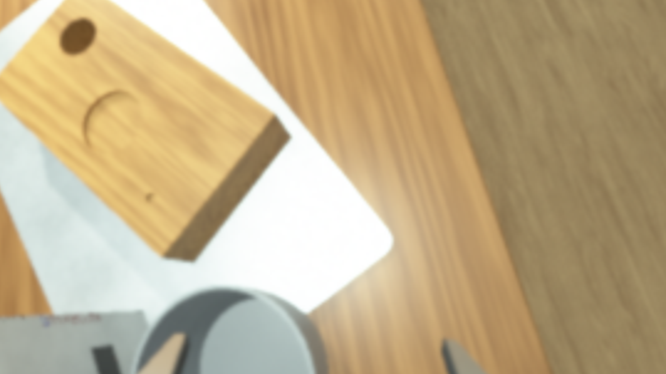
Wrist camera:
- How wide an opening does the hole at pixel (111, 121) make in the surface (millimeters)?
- roughly 40 millimeters
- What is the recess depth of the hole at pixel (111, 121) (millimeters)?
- roughly 4 millimeters
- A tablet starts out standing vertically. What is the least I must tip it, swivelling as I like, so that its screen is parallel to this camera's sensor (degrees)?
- roughly 74 deg
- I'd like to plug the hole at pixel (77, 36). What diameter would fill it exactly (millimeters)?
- roughly 28 millimeters
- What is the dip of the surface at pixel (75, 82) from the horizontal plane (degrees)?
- roughly 0 deg
